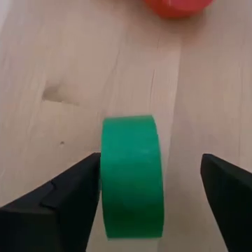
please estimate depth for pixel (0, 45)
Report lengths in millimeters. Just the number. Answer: 171
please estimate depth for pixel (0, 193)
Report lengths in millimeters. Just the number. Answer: 143
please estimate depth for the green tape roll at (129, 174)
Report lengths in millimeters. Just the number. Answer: 91
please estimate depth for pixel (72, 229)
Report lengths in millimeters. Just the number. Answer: 69
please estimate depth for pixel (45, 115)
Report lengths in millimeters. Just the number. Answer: 156
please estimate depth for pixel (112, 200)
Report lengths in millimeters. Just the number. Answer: 91
